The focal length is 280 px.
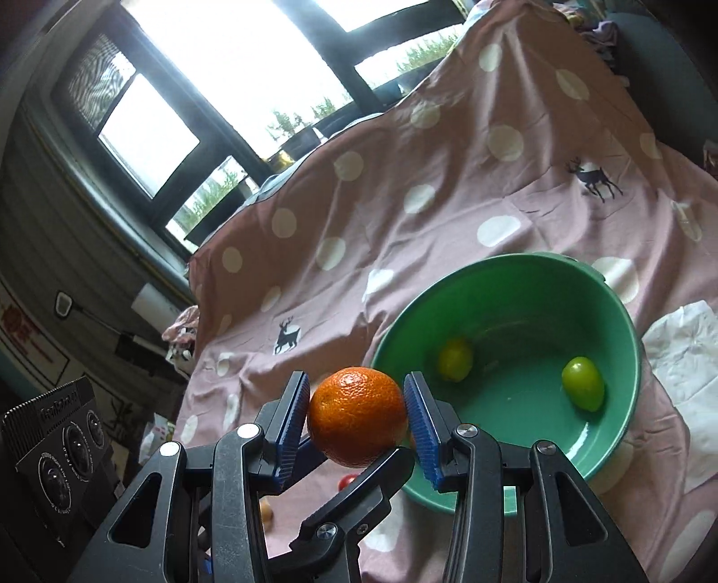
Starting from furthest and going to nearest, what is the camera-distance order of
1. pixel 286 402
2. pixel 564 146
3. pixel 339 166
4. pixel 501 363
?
pixel 339 166 → pixel 564 146 → pixel 501 363 → pixel 286 402

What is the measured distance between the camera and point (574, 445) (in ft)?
0.463

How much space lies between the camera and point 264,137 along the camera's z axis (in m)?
1.066

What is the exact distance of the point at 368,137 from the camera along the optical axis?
0.508 m

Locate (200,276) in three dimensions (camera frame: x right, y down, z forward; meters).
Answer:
(-0.440, -0.090, 0.684)

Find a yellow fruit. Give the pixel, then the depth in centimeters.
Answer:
[456, 359], 23.3 centimeters

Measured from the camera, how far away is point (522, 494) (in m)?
0.060

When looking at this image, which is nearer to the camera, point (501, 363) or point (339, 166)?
point (501, 363)

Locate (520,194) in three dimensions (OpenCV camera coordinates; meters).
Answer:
(0.252, -0.176, 0.350)

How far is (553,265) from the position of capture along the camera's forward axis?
0.179 meters

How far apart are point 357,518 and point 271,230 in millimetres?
625

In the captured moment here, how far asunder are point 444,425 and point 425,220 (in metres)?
0.412

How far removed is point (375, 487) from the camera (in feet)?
0.283

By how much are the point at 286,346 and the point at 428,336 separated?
28.8cm

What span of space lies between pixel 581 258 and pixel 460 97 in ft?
1.270

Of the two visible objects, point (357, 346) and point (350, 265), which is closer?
point (357, 346)

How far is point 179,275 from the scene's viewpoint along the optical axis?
45.22 inches

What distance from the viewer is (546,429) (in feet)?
0.546

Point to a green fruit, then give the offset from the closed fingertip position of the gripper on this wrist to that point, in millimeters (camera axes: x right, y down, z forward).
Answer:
(582, 389), offset (164, 23, 18)

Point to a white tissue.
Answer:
[682,359]

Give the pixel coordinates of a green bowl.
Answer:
(624, 314)
